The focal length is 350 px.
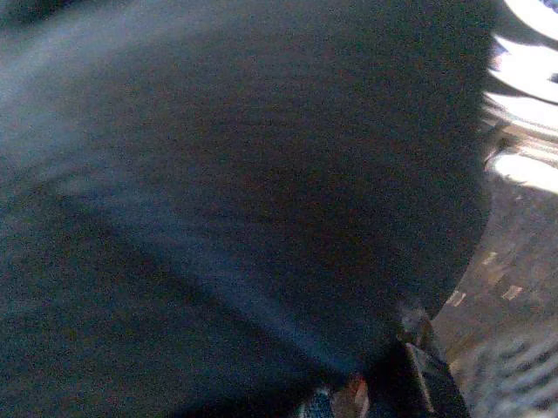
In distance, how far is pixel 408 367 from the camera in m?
0.062

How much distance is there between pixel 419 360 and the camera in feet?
0.200
